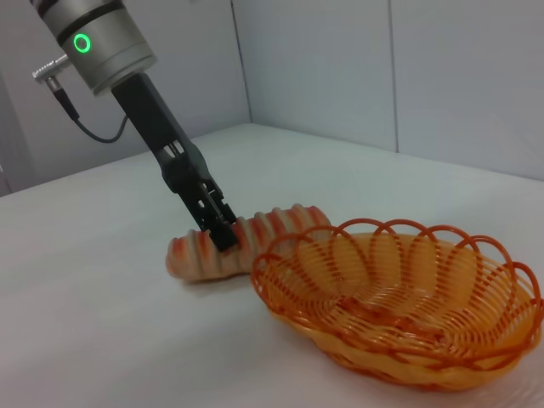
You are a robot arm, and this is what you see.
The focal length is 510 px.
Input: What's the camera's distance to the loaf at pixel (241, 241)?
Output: 43.8 cm, roughly.
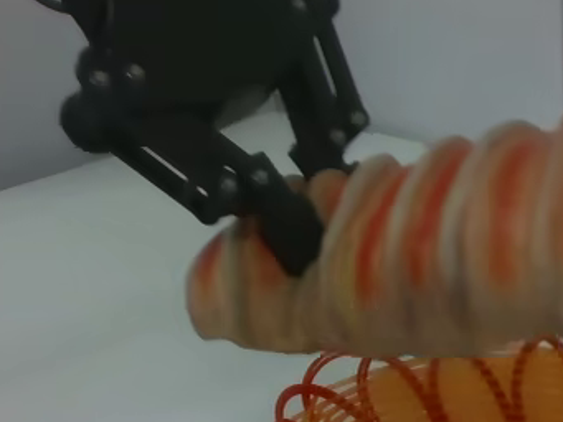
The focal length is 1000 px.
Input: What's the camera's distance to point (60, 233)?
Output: 76.4 cm, roughly.
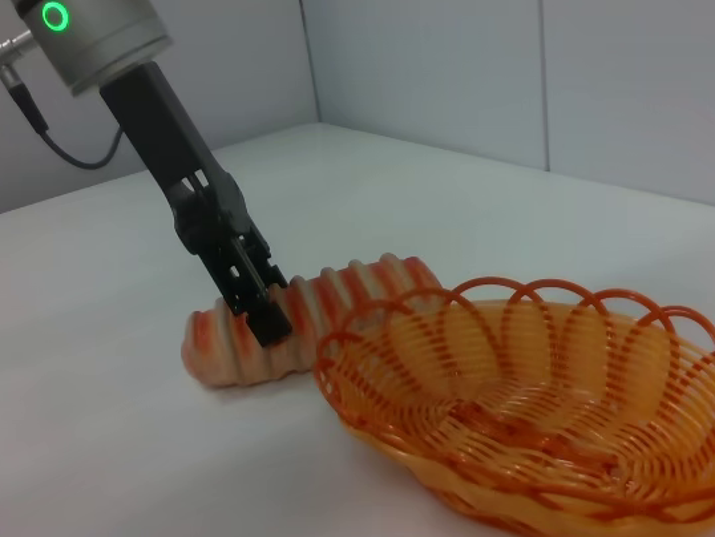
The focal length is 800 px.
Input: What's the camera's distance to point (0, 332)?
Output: 56.4 cm, roughly.
